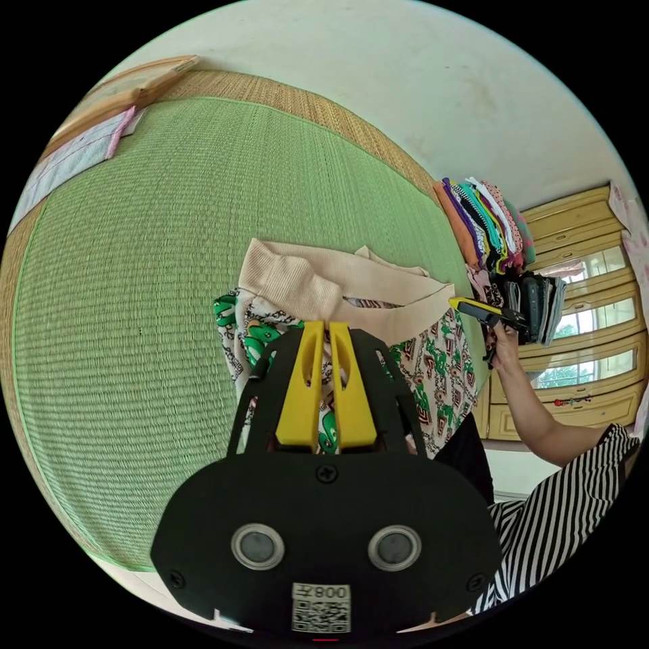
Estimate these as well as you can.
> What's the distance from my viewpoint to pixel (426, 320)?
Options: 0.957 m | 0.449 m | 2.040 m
0.449 m
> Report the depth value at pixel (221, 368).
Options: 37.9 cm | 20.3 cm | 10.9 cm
20.3 cm
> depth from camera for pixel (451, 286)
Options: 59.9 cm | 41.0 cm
59.9 cm
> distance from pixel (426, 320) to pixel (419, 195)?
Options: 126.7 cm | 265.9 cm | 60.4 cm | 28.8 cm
60.4 cm
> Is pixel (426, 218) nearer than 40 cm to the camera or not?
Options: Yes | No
No
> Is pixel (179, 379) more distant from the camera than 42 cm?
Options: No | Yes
No
